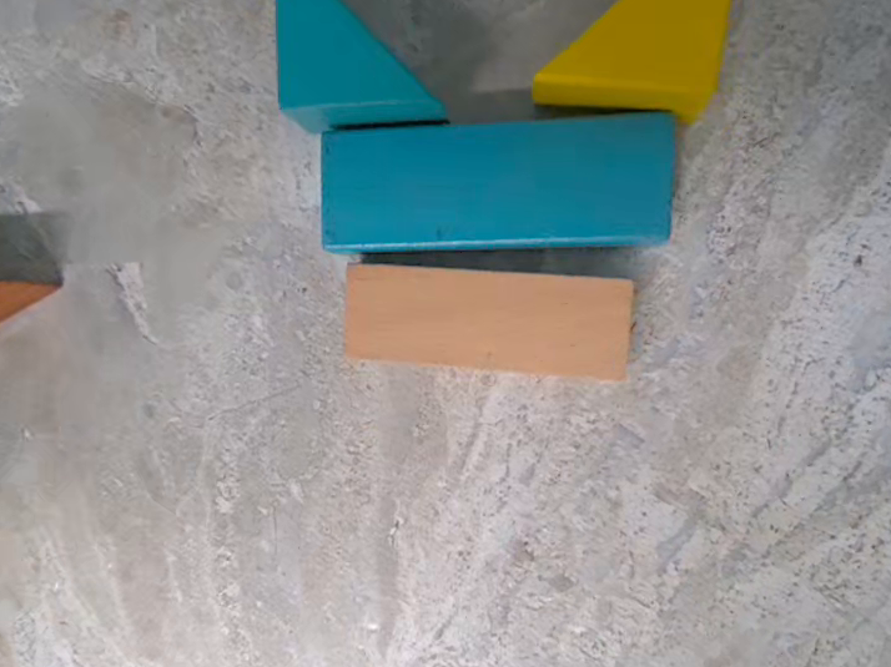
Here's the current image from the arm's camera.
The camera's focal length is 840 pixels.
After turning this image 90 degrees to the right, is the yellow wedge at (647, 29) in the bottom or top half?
bottom

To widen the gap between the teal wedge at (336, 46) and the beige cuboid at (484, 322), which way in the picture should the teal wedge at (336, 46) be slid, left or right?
left

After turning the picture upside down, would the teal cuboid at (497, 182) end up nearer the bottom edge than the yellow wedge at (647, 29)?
no

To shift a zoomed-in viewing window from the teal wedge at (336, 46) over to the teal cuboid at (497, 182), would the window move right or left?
right

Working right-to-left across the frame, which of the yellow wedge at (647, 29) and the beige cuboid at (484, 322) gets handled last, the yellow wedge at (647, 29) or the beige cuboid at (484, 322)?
the beige cuboid

